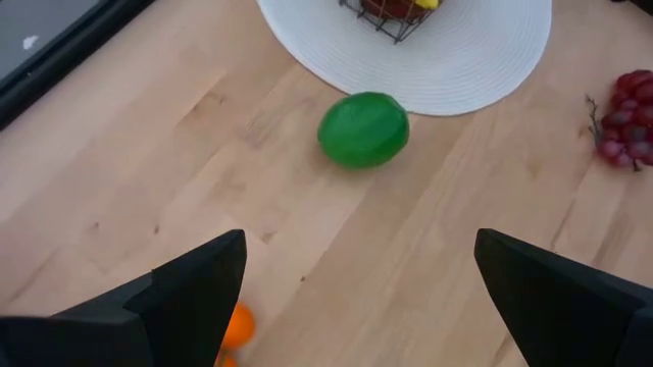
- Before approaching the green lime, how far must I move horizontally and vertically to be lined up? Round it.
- 2 centimetres to the right, then 0 centimetres up
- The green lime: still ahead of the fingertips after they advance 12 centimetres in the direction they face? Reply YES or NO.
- YES
